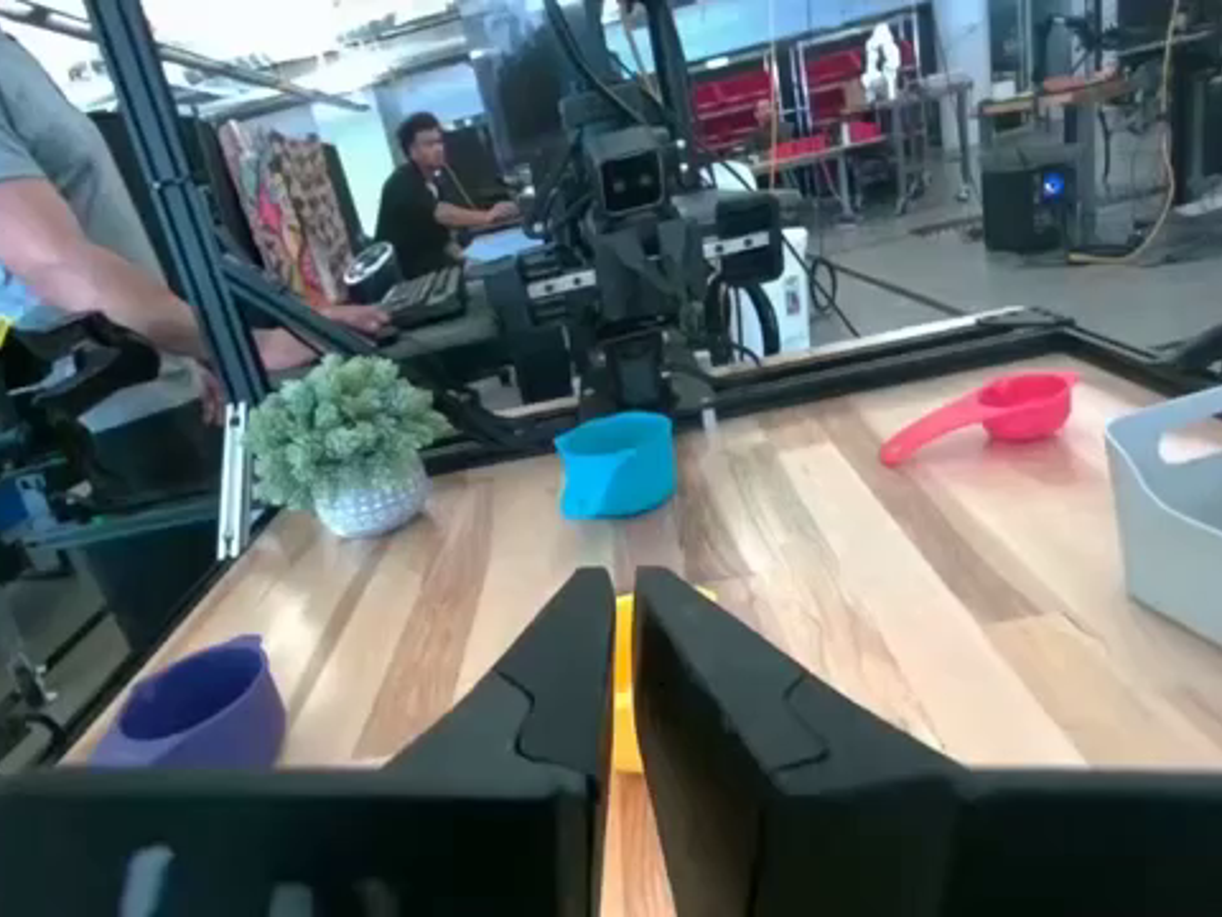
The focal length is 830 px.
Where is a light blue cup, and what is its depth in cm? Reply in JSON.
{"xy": [617, 454], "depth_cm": 57.9}
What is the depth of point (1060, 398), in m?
0.55
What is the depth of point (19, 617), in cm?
358.0
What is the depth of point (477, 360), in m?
1.16
